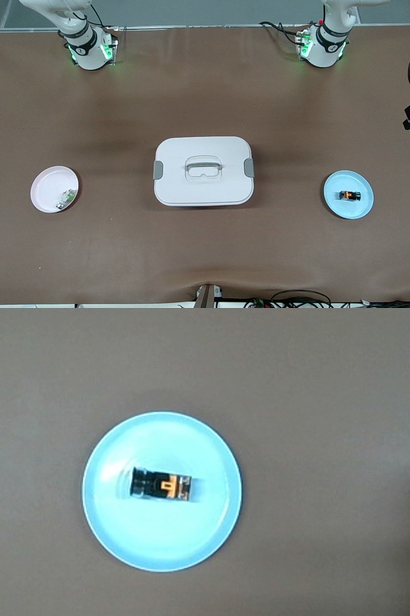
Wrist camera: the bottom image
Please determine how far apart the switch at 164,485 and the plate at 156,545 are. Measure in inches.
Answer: 3.0
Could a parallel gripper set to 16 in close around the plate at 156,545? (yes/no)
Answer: Yes.
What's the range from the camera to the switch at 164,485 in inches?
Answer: 22.5
